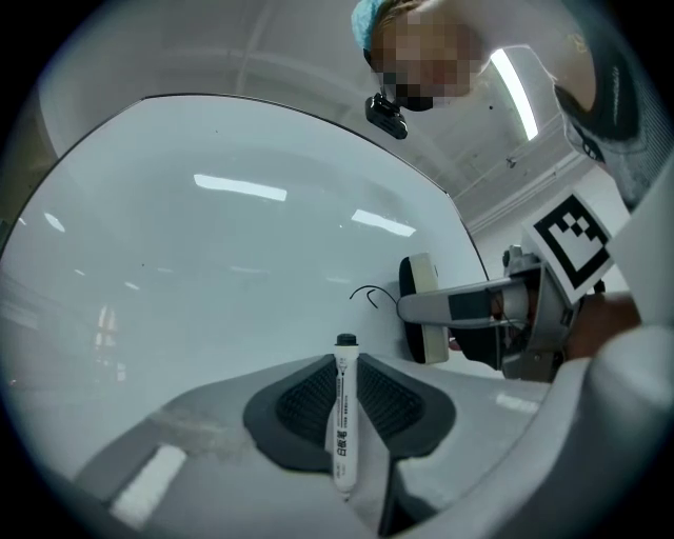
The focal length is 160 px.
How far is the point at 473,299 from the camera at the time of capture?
0.321 feet

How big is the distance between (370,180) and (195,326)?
33.6cm

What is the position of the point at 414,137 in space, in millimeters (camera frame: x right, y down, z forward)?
(971, -1746, 1586)

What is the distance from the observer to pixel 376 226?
231mm

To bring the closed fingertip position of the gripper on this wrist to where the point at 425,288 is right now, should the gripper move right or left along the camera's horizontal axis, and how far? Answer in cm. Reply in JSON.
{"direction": "right", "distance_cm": 7.4}

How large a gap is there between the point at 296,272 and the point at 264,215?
7.1 cm

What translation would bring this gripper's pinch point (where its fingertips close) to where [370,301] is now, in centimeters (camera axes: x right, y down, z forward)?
(2.6, -2.0, 6.3)

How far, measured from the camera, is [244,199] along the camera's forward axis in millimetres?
149

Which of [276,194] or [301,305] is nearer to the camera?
[301,305]

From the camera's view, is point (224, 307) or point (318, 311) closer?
point (224, 307)

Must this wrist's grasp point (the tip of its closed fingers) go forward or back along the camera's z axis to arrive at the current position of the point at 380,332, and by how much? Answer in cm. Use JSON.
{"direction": "forward", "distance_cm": 5.5}

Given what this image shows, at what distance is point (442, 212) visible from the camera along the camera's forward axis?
0.426 metres

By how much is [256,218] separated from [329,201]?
100 mm

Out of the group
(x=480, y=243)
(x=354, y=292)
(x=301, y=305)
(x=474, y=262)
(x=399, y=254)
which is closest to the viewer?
(x=301, y=305)

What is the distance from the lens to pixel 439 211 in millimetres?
415

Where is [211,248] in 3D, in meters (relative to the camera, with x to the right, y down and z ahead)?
(-0.113, -0.020, 0.117)

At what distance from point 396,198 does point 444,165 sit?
8.111 feet

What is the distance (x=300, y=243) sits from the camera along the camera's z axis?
161mm

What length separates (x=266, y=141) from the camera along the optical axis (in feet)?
0.656

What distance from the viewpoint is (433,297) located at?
119 millimetres

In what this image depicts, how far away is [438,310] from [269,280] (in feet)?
0.473

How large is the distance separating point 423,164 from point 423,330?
2.611 meters

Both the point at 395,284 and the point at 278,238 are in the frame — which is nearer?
the point at 278,238

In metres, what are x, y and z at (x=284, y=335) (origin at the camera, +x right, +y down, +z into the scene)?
(-0.045, 0.052, 0.121)

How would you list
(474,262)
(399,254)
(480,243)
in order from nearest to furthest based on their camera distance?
(399,254), (474,262), (480,243)

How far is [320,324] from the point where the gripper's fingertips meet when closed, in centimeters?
3.8

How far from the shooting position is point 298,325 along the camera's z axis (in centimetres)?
12.9
